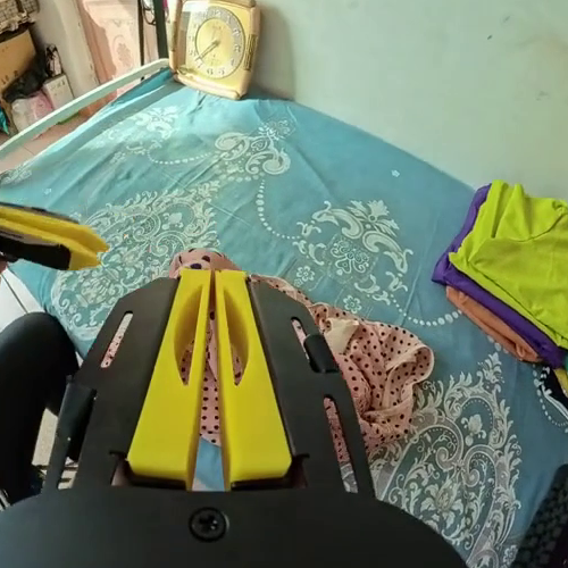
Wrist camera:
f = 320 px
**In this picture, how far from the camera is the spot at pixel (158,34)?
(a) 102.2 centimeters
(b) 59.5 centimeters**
(a) 102.2 centimeters

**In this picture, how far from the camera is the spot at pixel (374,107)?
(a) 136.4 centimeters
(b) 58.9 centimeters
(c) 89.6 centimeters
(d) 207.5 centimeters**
(c) 89.6 centimeters

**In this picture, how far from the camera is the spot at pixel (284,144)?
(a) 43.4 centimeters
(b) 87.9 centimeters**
(b) 87.9 centimeters

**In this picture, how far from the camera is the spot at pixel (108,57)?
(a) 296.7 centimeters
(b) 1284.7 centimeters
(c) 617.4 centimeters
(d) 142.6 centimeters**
(d) 142.6 centimeters

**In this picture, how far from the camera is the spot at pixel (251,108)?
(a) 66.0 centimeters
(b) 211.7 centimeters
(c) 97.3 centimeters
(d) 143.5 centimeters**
(c) 97.3 centimeters

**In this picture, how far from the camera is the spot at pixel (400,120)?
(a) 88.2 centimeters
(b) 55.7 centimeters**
(a) 88.2 centimeters

